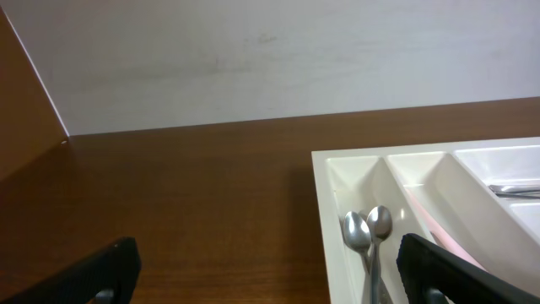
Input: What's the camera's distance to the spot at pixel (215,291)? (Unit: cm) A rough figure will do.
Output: 27 centimeters
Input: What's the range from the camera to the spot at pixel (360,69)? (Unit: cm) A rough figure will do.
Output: 56 centimeters
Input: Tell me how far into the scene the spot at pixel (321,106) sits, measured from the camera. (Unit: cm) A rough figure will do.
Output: 60 centimeters
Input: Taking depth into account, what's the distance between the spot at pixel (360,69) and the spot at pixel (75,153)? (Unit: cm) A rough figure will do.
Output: 63 centimeters
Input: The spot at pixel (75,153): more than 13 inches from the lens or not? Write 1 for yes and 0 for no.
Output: 1
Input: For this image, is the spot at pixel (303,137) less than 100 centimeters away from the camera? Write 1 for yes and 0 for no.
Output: 1
